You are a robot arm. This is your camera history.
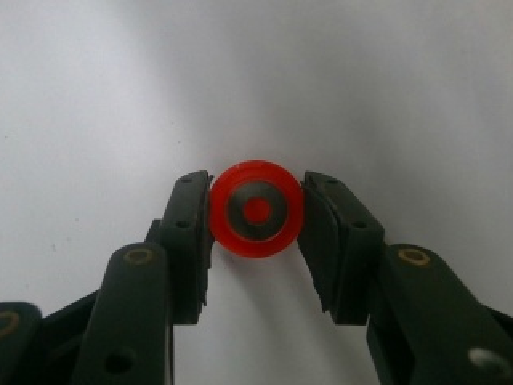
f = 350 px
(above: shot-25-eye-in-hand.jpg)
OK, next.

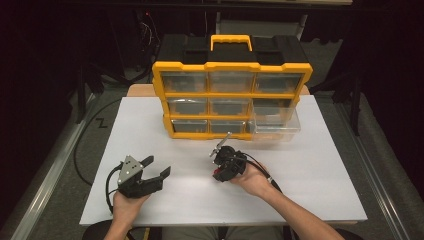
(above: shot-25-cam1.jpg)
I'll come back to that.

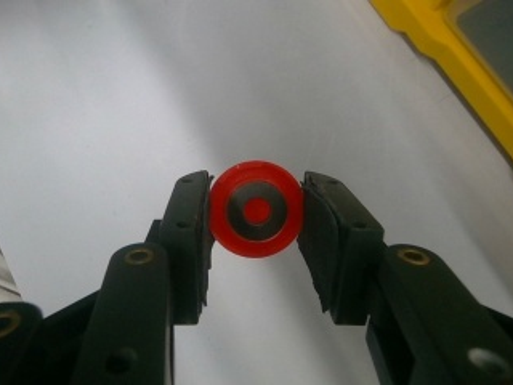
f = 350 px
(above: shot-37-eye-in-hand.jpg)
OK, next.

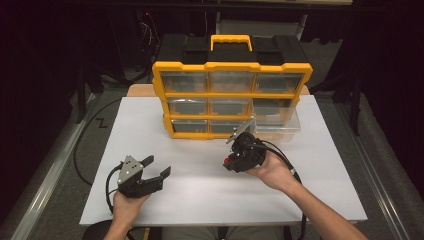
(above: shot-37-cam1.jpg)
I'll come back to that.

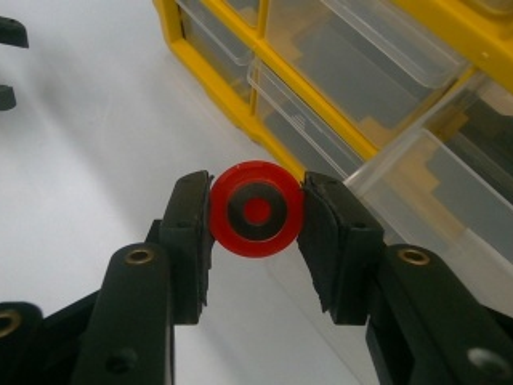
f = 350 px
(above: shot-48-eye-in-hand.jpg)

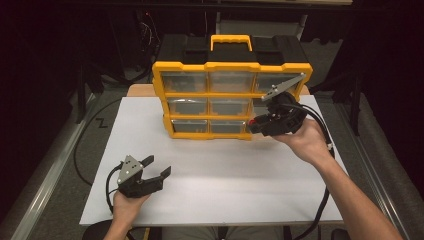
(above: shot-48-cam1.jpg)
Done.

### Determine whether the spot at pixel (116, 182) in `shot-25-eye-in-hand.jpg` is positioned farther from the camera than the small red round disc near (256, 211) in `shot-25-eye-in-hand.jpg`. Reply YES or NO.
YES

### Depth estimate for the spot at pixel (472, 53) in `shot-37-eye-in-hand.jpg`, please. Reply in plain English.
It's about 20 cm away.

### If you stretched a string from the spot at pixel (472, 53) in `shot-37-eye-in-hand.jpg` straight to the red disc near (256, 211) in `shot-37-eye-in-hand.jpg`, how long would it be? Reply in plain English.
Estimated: 18 cm.

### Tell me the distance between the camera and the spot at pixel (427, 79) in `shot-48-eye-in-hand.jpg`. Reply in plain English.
Estimated at 15 cm.

